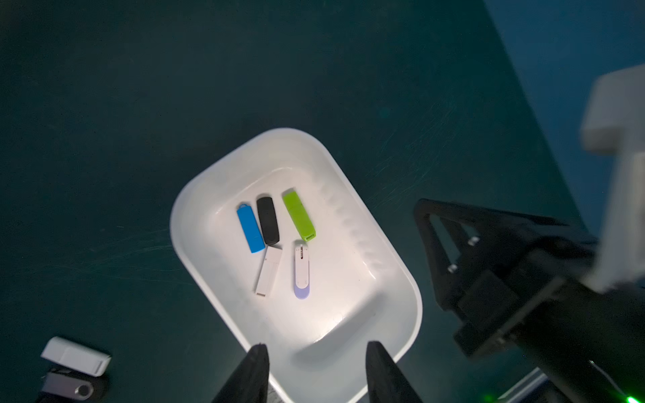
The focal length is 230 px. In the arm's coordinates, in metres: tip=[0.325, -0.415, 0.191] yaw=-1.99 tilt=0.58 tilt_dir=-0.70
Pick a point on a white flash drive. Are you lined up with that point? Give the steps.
White flash drive: at (301, 276)
Spot straight below the gripper: (294, 269)
Error right in the image: about 0.008 m
Error up in the image: about -0.008 m
Image right, in the arm's axes = (cos(yaw), sin(yaw)) = (cos(-1.99), sin(-1.99)) = (-0.407, -0.913)
Image up, in the arm's axes = (-sin(yaw), cos(yaw)) = (0.913, -0.407)
Move = error right * image right + error up * image up = 0.008 * (-0.407, -0.913) + (-0.008) * (0.913, -0.407) = (-0.011, -0.004) m
New position = tip + move = (0.325, -0.415) + (-0.011, -0.004) = (0.314, -0.419) m
Length of the move = sqrt((-0.011)^2 + (-0.004)^2) = 0.012 m
Lined up (within 0.02 m)? 0.012 < 0.02, so yes
